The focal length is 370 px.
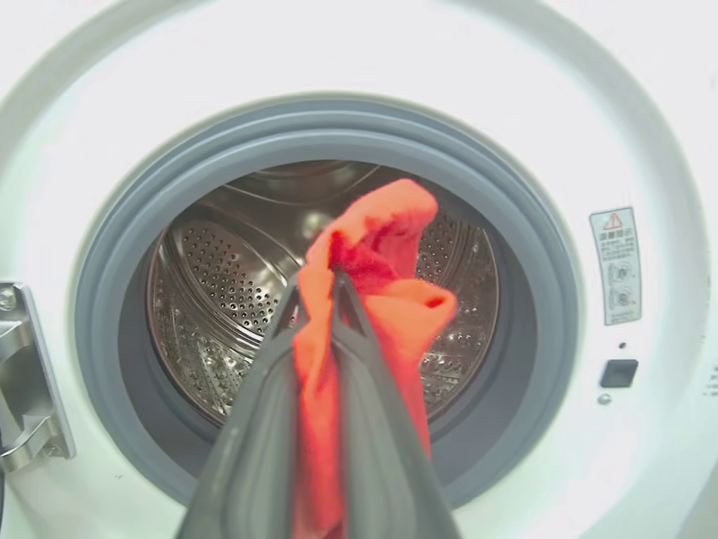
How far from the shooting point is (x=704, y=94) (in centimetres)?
19.3

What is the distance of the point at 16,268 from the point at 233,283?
432mm

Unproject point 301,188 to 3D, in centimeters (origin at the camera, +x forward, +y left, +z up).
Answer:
(56.6, 9.1, 12.7)

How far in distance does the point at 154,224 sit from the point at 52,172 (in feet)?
0.210

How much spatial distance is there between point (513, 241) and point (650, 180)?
0.276 ft

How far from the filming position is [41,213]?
198 millimetres

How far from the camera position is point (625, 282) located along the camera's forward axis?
0.821 feet

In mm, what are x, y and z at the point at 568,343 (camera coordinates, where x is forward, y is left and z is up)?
(260, -141, -50)

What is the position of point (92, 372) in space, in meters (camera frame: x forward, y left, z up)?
(0.236, 0.183, -0.071)

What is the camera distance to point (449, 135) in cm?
20.5

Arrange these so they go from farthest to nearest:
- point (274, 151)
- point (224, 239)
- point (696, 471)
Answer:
point (224, 239) → point (696, 471) → point (274, 151)

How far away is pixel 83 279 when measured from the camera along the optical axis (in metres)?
0.213

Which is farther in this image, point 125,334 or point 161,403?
point 161,403

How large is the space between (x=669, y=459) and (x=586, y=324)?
0.438 feet

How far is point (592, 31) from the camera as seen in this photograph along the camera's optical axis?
178mm

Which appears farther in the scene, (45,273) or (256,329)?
(256,329)

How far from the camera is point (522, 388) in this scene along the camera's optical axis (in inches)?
11.13

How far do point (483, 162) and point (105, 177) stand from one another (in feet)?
0.705

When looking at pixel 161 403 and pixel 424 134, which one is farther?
pixel 161 403

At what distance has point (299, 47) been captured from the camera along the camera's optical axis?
0.182 meters

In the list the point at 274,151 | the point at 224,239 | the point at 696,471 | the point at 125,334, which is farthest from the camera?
the point at 224,239

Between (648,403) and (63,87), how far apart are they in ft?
1.404

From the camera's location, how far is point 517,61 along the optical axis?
19.2 centimetres
